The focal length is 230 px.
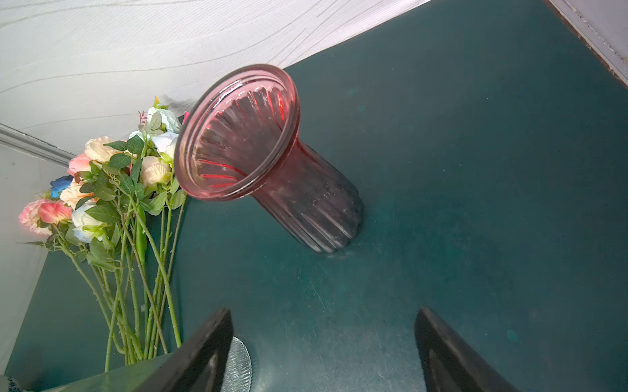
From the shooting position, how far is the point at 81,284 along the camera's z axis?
20.35 inches

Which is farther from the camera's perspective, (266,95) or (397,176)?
(397,176)

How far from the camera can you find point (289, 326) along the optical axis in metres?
0.311

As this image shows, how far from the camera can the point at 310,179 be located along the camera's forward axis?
209 mm

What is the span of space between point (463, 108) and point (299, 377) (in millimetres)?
409

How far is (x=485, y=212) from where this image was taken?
27.1cm

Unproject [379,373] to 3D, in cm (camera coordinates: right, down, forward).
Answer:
(7.3, 18.6, 25.5)

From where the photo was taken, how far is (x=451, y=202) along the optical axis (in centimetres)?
28.9

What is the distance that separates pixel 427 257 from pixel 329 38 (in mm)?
452

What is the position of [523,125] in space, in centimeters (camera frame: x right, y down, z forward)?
(27.3, -8.6, 28.9)

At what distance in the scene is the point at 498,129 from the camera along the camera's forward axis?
29.9 cm

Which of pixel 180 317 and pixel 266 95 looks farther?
pixel 180 317

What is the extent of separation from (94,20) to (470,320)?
775 mm

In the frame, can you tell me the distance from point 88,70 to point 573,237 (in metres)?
0.916

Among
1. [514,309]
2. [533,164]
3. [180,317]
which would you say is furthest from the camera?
[180,317]

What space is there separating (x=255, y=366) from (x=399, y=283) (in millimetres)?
219

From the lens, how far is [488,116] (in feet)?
1.016

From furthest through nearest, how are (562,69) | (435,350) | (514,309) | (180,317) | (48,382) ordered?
(48,382)
(180,317)
(562,69)
(514,309)
(435,350)

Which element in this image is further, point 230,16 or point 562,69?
point 230,16

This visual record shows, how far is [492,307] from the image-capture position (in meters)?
0.238

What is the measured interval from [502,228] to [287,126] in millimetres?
271

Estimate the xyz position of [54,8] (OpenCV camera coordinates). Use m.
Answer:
(-0.485, -0.328, 0.434)

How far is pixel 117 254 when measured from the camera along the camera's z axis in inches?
18.20
